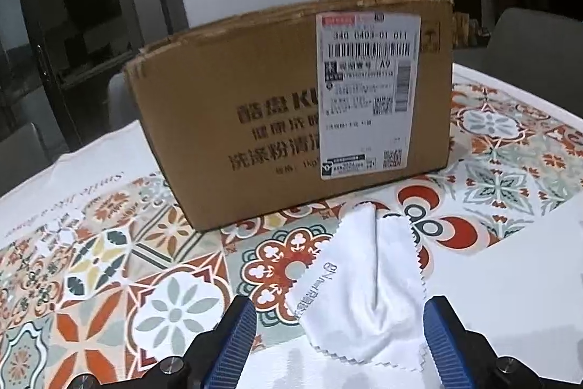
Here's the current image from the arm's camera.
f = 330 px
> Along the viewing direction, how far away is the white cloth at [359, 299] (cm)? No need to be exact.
~19 cm
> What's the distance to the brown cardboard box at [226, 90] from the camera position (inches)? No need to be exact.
~7 in
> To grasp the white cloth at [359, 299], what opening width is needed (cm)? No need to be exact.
~8 cm
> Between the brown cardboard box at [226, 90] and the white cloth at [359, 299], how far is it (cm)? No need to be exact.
~15 cm
